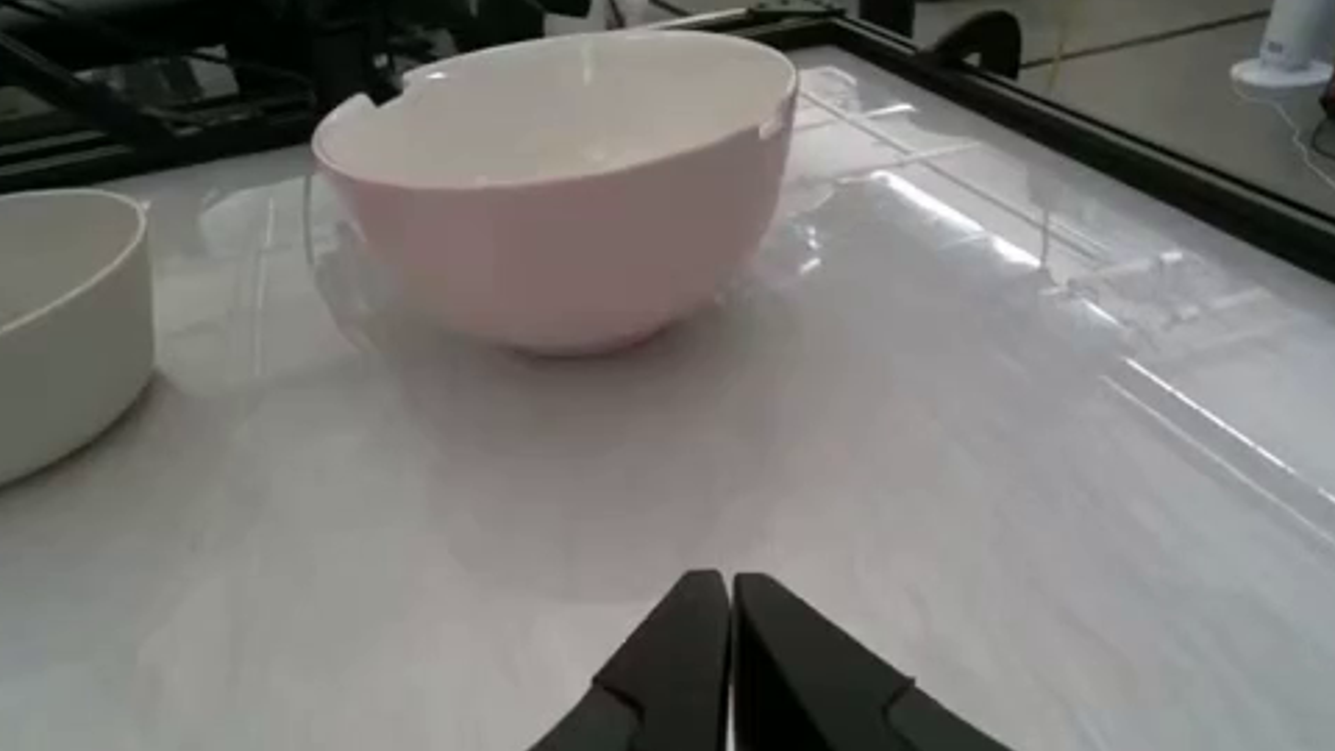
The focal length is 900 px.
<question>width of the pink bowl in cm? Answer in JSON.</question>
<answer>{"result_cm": 16.3}</answer>
